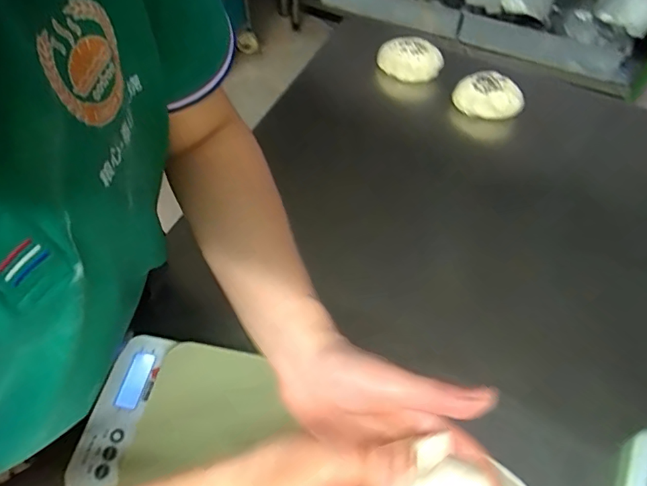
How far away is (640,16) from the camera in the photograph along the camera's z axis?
5.131 feet

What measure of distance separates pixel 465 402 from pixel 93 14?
26.6cm

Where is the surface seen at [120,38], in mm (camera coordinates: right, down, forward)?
(-105, -105, 254)

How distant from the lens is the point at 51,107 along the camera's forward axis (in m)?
0.21

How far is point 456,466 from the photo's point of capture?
0.27m

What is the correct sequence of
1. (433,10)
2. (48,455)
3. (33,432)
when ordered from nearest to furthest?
(33,432)
(48,455)
(433,10)

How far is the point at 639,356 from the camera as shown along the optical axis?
896 mm

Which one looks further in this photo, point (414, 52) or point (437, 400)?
point (414, 52)

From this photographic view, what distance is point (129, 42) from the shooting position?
0.851ft

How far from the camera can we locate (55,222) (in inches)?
9.00

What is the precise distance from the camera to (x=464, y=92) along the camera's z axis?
68.7 cm

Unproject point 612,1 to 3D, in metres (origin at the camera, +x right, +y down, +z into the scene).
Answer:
(0.933, -0.780, 1.592)

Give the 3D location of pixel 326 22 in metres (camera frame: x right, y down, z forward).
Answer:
(0.013, -0.955, 2.132)

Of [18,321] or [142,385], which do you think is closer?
[18,321]

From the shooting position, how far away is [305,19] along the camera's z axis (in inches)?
83.98

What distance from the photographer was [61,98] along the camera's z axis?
21.6 cm

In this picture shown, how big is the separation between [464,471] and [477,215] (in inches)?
52.87

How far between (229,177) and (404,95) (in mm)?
453

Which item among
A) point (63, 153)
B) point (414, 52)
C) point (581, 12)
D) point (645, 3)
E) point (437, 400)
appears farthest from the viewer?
point (581, 12)

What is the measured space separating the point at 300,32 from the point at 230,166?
203.5cm

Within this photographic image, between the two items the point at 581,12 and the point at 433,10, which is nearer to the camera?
the point at 581,12

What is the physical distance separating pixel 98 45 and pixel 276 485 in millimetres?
234

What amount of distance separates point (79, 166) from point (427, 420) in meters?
0.23
